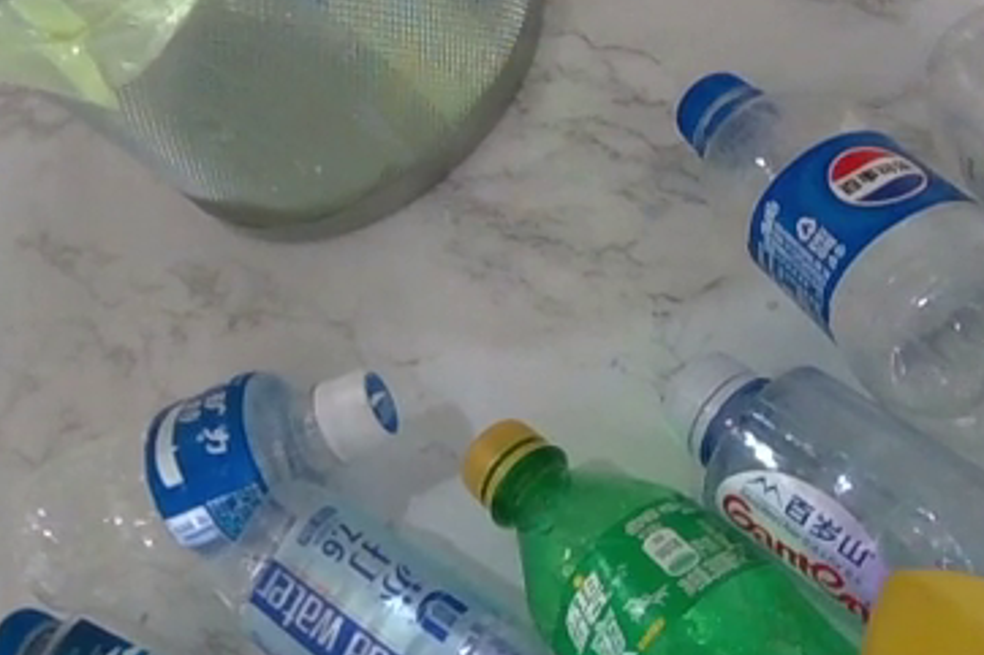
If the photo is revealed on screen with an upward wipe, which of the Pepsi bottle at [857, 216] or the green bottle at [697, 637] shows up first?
the green bottle
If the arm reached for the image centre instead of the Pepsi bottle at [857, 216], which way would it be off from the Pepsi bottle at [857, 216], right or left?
left
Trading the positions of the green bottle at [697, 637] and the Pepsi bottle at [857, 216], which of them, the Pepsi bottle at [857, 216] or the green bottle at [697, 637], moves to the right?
the green bottle
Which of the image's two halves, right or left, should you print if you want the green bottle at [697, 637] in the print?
right
